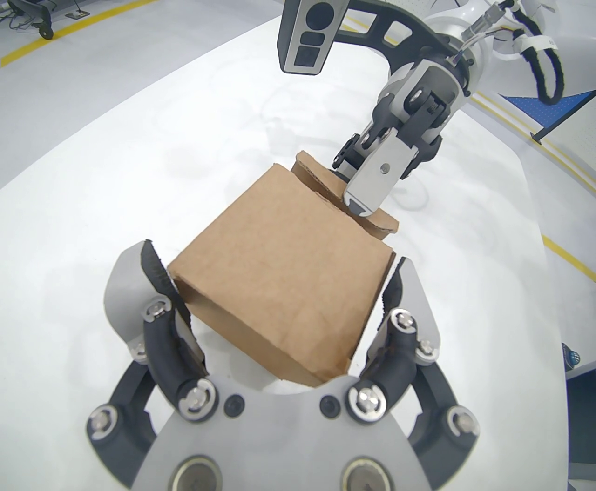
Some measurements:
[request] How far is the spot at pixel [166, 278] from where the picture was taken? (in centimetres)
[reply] The spot at pixel [166, 278] sits about 9.0 centimetres away.
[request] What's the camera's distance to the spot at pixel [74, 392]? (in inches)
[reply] Somewhere near 4.5 inches.
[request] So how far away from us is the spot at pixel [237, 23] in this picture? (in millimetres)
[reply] That's 1611 millimetres.
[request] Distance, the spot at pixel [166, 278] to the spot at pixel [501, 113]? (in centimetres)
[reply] It comes to 357.2 centimetres.
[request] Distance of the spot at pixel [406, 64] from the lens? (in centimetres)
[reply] Looks like 15.9 centimetres.
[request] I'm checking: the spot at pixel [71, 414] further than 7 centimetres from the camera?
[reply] Yes
